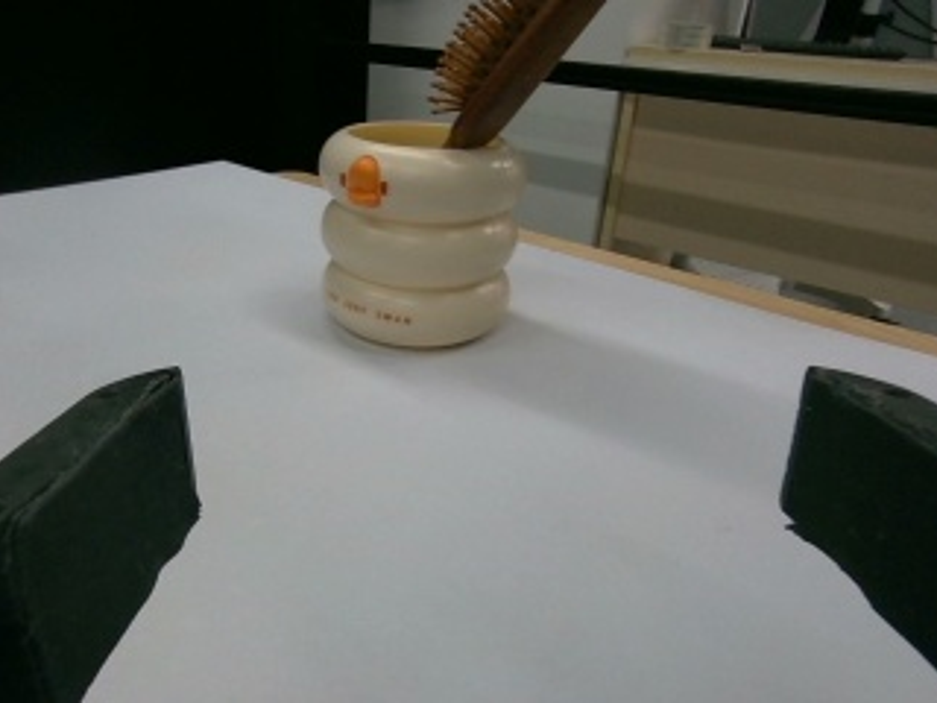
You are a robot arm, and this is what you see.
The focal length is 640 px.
The cup at (420,227) width? No need to be exact.
=> ~98mm
How far does the brush handle lie from the point of view of this shot? No need to be exact.
=> ~262mm
How far is the brush handle at (528,62) located from the cup at (420,227)? No need to be exact.
=> ~85mm
